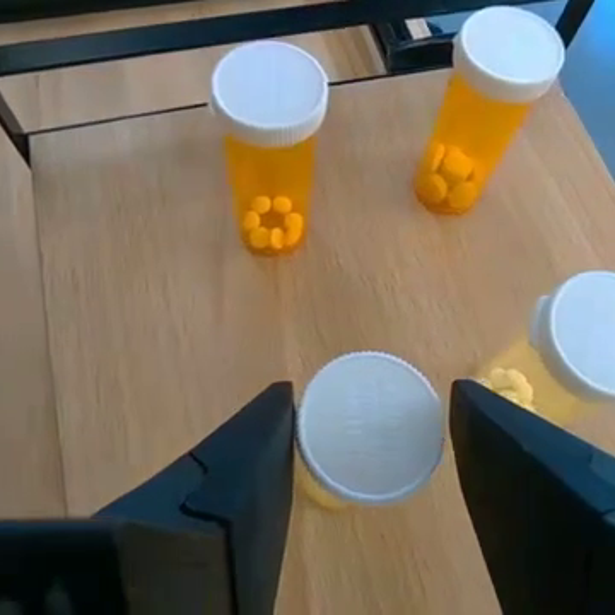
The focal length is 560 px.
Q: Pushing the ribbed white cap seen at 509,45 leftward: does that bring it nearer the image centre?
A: Yes
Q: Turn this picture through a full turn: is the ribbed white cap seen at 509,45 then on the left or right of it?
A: Right
